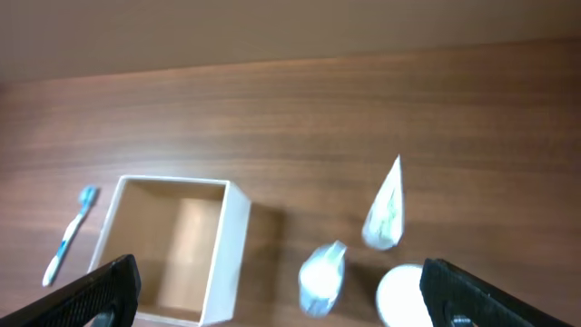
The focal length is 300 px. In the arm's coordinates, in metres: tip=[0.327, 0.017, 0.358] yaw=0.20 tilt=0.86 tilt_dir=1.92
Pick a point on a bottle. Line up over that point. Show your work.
Bottle: pixel (320, 272)
Where the gripper would land: (323, 286)
Gap right in the picture ≈ -0.003 m
Gap up in the picture ≈ 0.013 m
Picture right, in the arm's axes = (cos(yaw), sin(yaw)) = (cos(0.20), sin(0.20)) = (0.980, 0.199)
Picture up, in the arm's axes = (-sin(yaw), cos(yaw)) = (-0.199, 0.980)
Move = gap right × picture right + gap up × picture up = -0.003 × (0.980, 0.199) + 0.013 × (-0.199, 0.980) = (-0.006, 0.012) m
Goal = tip + move = (0.327, 0.017) + (-0.006, 0.012) = (0.321, 0.029) m
Distance to move = √((-0.006)² + 0.012²) = 0.013 m
Lined up already (within 0.02 m)? 0.013 < 0.02, so yes
